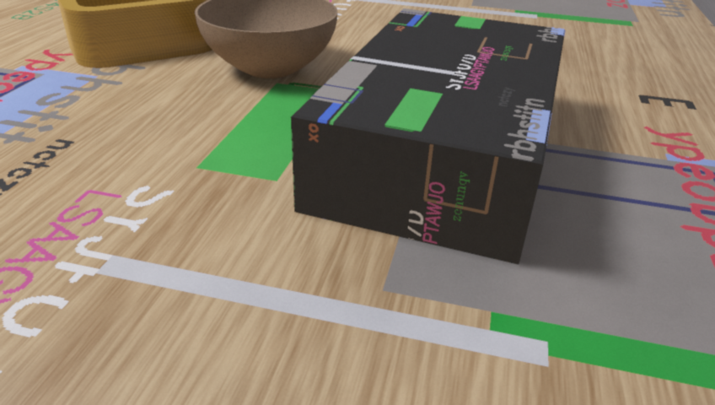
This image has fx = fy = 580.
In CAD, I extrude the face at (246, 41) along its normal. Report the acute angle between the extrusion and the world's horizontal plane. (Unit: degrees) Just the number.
10

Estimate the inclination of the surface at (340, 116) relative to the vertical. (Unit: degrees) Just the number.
90

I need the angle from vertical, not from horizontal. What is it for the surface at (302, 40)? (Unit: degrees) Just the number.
11

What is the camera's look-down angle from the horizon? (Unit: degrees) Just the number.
34

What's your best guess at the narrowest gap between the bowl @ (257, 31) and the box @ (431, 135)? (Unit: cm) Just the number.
3.5

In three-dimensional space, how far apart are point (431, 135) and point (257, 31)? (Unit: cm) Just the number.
14.5

